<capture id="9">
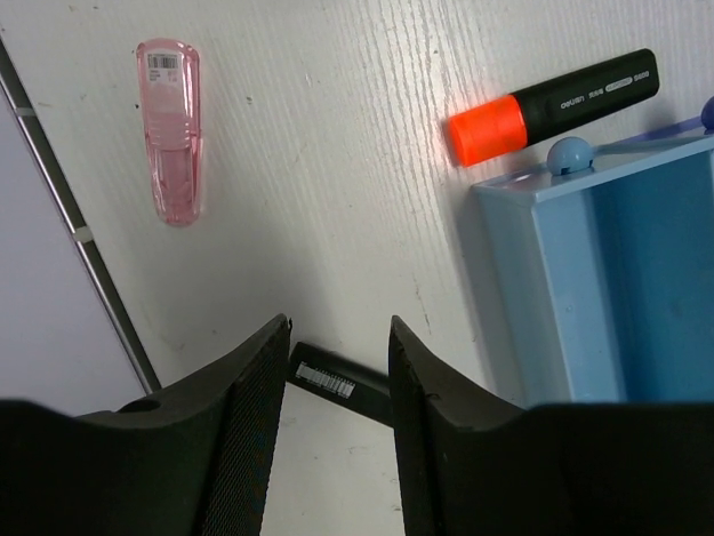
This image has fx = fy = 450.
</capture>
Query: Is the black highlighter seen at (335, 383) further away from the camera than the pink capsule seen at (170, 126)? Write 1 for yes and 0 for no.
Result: 1
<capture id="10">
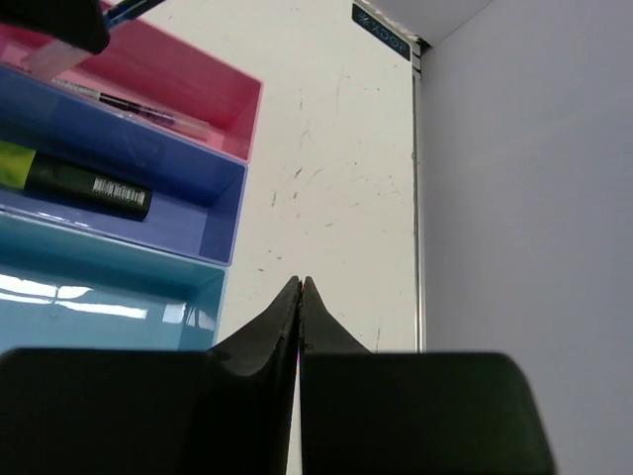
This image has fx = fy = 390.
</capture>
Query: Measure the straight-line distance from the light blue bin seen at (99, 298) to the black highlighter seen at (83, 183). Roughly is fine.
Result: 0.08 metres.
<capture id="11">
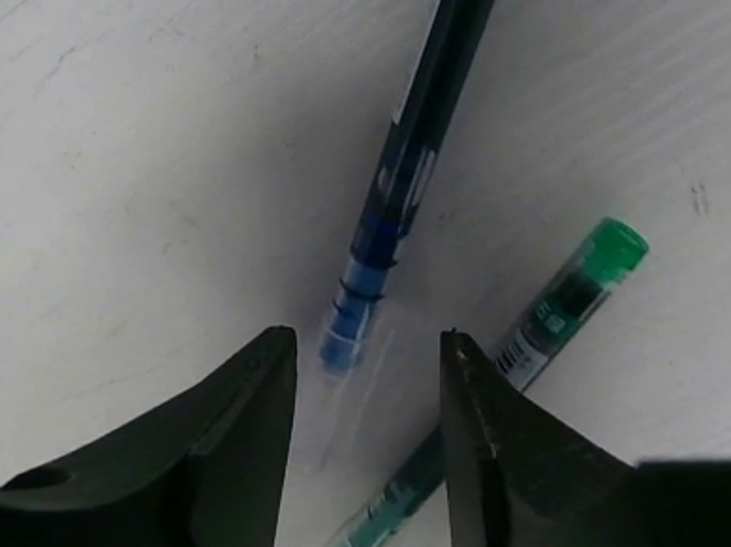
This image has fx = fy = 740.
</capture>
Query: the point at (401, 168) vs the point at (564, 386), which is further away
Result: The point at (564, 386).
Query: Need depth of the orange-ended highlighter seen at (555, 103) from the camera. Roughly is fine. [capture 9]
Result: 0.22 metres.
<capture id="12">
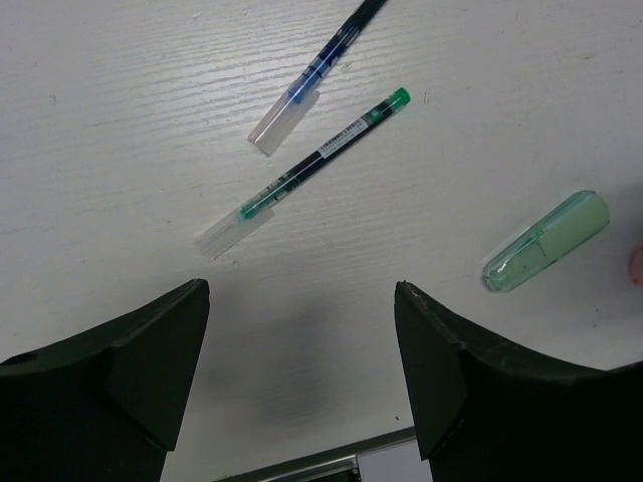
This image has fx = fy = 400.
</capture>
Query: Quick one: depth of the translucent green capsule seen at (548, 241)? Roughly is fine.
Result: 0.24 metres.
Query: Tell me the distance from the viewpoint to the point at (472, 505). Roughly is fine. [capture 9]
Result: 0.05 metres.
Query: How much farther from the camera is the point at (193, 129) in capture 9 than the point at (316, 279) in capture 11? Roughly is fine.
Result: 0.07 metres.
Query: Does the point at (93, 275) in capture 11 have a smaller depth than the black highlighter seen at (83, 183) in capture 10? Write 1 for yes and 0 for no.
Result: 1
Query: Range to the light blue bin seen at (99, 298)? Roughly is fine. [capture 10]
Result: 0.25 metres.
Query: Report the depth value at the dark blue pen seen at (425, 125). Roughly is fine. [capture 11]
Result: 0.13 metres.
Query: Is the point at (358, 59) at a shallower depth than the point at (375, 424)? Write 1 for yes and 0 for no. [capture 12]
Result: 1
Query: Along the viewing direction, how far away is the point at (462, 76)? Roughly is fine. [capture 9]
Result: 0.22 metres.
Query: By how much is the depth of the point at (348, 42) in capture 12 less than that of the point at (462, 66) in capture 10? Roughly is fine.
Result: 0.34 metres.
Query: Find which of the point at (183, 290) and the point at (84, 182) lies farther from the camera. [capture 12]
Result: The point at (84, 182).
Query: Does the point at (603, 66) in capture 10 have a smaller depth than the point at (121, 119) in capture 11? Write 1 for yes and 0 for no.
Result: 0
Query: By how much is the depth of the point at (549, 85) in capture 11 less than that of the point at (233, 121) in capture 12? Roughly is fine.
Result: 0.08 metres.
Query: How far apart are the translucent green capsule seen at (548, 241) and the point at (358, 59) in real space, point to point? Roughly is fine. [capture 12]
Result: 0.16 metres.
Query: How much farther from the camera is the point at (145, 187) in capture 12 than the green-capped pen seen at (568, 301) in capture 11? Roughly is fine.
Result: 0.07 metres.
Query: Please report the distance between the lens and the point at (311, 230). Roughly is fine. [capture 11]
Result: 0.14 metres.
